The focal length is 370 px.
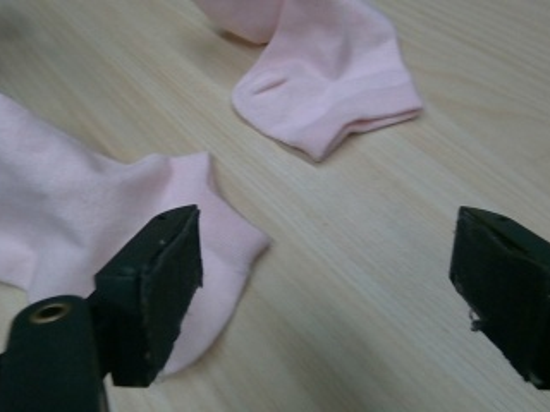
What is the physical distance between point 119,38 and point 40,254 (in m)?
0.15

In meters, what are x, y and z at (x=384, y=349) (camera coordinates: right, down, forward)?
(0.041, 0.054, 0.138)

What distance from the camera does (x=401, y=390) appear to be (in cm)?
13.1

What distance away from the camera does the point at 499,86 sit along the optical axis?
0.636ft

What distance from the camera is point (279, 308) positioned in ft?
0.49

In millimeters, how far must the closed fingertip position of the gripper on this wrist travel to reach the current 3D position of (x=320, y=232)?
51

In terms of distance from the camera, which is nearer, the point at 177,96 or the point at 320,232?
the point at 320,232

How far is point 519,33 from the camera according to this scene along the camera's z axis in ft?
0.70

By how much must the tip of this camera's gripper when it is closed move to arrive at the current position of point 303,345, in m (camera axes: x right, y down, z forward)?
(-0.003, 0.045, 0.029)

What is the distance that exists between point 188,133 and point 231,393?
125 mm

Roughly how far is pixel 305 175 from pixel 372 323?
73 millimetres

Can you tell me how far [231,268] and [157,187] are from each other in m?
0.05

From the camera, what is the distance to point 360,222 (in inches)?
6.42

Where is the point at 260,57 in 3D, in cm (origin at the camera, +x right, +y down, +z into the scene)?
(-0.8, -8.4, 21.1)

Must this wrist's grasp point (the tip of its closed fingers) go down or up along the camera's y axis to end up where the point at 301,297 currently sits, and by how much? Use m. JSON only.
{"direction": "down", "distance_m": 0.028}

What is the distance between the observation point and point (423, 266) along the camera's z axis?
0.15 meters

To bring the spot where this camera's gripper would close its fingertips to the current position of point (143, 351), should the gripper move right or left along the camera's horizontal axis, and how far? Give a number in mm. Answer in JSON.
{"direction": "left", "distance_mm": 39}

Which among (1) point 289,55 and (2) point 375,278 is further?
(1) point 289,55

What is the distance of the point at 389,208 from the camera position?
0.541ft

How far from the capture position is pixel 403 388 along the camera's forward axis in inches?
5.15

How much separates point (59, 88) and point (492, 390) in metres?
0.26

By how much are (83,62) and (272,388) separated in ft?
0.70

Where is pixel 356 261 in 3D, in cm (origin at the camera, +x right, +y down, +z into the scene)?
(3.4, 2.3, 15.5)

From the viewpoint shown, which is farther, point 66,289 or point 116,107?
point 116,107

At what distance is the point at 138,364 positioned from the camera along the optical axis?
7.2 cm
